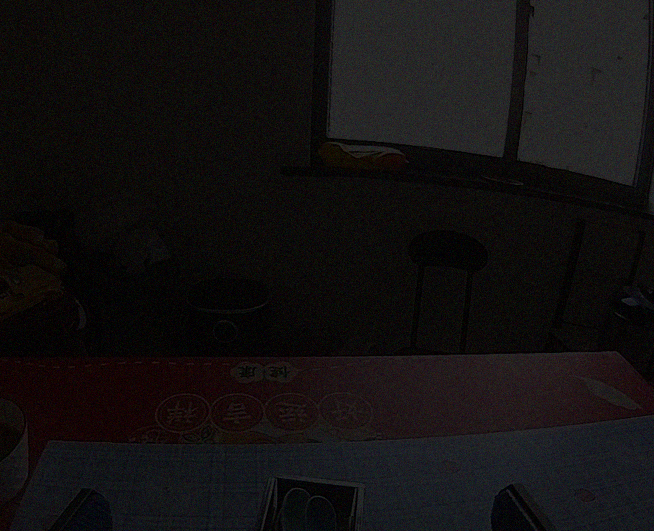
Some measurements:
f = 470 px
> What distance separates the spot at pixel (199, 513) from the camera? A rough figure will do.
Roughly 0.4m
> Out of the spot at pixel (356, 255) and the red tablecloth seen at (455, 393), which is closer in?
The red tablecloth seen at (455, 393)
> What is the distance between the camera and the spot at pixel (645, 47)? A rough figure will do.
Roughly 1.5m
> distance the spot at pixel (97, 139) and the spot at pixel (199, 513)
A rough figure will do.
Roughly 1.2m
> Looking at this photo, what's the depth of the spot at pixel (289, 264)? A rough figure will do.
Roughly 1.4m
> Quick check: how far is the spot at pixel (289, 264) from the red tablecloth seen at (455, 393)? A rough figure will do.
Roughly 0.8m
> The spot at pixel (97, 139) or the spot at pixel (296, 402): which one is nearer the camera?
The spot at pixel (296, 402)
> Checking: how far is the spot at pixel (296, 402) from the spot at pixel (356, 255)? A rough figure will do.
Roughly 0.9m
